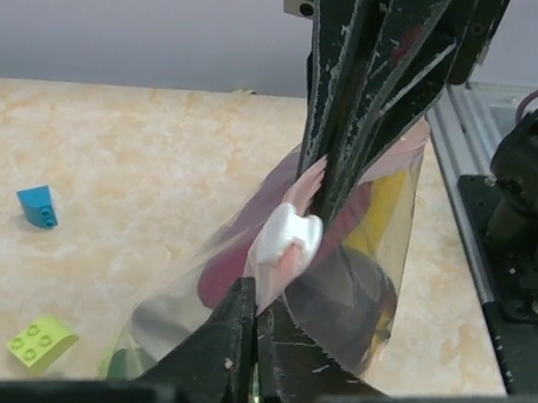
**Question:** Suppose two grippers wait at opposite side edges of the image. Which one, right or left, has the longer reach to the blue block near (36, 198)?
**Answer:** right

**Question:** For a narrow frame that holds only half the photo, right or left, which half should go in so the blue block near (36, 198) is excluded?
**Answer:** right

